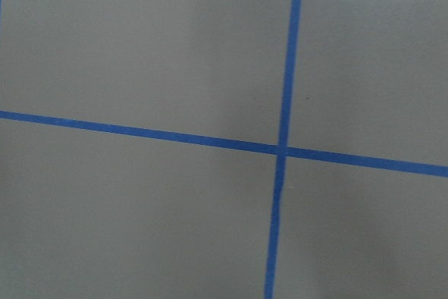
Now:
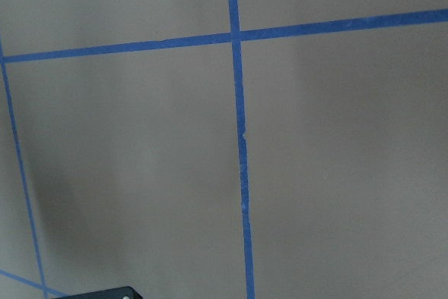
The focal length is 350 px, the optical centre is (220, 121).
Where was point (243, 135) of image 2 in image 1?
out of view
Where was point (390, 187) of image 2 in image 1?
[72, 239]
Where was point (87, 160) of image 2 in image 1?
out of view
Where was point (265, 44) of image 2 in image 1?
[9, 123]
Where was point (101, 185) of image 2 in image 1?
out of view
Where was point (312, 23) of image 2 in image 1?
[38, 115]
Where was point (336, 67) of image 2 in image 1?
[48, 148]
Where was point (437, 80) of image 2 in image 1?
[100, 168]
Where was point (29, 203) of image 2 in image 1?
out of view
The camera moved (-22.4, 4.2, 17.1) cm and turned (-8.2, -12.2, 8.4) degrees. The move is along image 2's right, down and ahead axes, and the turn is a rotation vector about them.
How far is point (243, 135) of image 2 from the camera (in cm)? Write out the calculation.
Match in image 1: out of view, so can't triangulate
Depth by eye ≈ 37.6 cm
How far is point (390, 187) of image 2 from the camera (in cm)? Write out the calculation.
Match in image 1: (72, 239)
Lens distortion: small
Corrected for the turn = (72, 239) rotated by (8.2, 12.2, -8.4) degrees = (171, 193)
Parallax in x = 171 − 390 = -219 px
Pixels from centre = 171 − 220 = -49 px
Depth = (focal length × move right − pixels from centre × move ahead) ÷ parallax = (350 × (-22.4) − (-49) × 17.1) ÷ (-219) = (-7840 − (-837.9)) ÷ (-219) = -7002.1 ÷ (-219) = 32.0 cm
